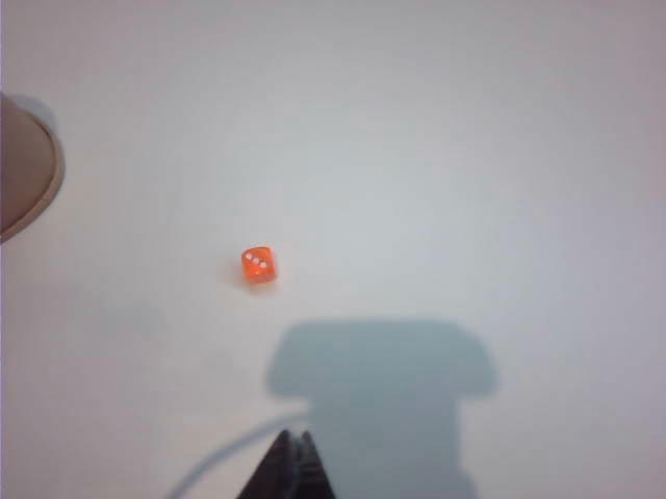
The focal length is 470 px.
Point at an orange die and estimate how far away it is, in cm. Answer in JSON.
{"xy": [256, 264], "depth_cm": 18.8}
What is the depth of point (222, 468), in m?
0.173
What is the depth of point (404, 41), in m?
0.245
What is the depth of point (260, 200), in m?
0.212
